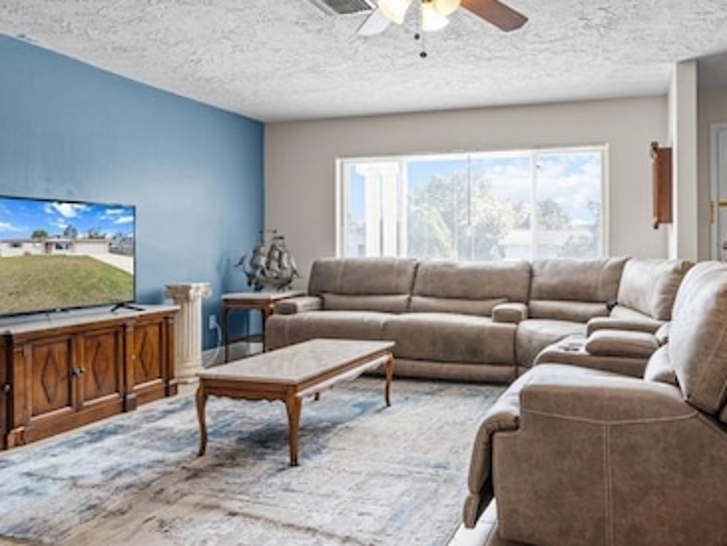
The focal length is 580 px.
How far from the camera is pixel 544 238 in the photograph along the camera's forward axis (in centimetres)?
541

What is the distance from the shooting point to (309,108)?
5788 mm

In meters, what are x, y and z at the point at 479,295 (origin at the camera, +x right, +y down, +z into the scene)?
(1.08, 0.21, 5.19)

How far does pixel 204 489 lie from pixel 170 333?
6.69 feet

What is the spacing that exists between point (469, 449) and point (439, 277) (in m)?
2.56

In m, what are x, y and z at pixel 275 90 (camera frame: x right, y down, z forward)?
(-0.72, -1.57, 5.13)

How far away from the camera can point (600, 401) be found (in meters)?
1.78

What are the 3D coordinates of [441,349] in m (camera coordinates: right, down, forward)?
(0.65, 0.62, 4.63)

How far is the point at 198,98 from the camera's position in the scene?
546cm

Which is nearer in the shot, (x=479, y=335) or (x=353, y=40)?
(x=353, y=40)

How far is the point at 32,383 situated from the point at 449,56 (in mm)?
3292

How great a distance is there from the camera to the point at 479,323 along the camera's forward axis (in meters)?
4.60

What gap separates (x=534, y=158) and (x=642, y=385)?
13.0ft

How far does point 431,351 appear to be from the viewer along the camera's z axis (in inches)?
184

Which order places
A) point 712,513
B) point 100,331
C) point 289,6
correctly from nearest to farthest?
point 712,513 → point 289,6 → point 100,331

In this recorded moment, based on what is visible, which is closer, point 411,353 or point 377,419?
point 377,419

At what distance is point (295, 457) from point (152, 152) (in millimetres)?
3196

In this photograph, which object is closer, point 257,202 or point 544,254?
point 544,254

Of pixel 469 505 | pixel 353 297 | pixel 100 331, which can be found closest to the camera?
pixel 469 505

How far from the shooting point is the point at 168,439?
11.2 feet

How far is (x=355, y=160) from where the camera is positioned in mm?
6192

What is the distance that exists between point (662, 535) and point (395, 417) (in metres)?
2.06

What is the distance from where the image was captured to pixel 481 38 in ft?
12.1
